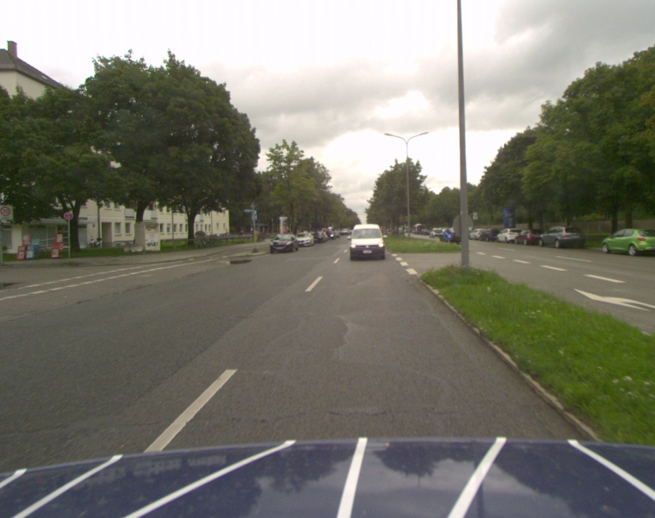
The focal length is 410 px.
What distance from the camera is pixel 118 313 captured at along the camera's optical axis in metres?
9.73

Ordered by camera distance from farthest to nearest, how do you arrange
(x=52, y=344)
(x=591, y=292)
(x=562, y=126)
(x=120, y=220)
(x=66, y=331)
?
(x=120, y=220), (x=562, y=126), (x=591, y=292), (x=66, y=331), (x=52, y=344)

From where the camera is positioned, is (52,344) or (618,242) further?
(618,242)

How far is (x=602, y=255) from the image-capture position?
2107cm

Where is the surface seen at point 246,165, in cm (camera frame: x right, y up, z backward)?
(-661, 796, -3487)

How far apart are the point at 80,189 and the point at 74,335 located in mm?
22552

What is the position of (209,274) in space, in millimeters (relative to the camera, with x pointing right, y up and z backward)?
(-4803, -598, -17677)

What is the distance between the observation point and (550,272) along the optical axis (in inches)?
532

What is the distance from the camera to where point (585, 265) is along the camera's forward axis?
51.8ft

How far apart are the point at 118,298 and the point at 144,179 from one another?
19.4 metres

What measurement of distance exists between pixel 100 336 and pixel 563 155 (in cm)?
2770

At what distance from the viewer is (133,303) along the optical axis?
11.0m

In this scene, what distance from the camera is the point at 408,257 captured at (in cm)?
2155

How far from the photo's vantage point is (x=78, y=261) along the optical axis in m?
26.5

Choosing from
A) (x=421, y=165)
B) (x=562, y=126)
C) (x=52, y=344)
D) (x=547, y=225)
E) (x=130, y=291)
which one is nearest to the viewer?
(x=52, y=344)

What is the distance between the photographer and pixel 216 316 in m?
8.60

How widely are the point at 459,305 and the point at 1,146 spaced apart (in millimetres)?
29621

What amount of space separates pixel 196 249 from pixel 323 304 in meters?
26.9

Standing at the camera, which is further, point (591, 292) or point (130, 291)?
point (130, 291)

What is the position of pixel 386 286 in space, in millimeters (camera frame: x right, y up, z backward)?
(1780, -757, -11787)

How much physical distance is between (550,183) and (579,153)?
611 centimetres

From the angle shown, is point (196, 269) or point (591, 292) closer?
point (591, 292)

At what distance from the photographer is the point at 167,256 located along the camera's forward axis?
28091 mm
